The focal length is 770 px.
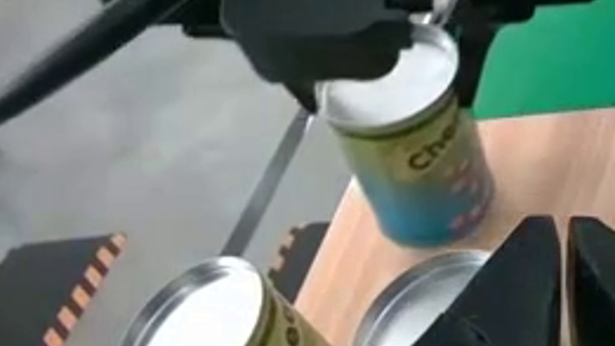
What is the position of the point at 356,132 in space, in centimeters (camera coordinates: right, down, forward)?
(2.3, -1.8, 34.3)

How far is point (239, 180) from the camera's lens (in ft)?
7.251

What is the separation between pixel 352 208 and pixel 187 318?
16.2 cm

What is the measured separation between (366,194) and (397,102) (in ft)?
0.209

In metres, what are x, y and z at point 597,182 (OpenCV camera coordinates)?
(0.149, 0.006, 0.377)

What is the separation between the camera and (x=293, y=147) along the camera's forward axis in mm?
2175

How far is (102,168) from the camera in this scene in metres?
2.675

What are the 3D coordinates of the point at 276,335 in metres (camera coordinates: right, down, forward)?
(-0.010, 0.062, 0.308)

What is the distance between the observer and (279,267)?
1845 mm

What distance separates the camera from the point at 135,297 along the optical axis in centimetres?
208.6

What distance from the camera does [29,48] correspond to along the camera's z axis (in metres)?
3.715

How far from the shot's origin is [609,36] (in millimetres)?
512

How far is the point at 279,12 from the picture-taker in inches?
8.43

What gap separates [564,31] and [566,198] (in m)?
0.209

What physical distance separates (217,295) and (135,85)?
2742 millimetres

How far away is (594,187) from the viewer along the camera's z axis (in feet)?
1.232

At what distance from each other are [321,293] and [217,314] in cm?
12.6
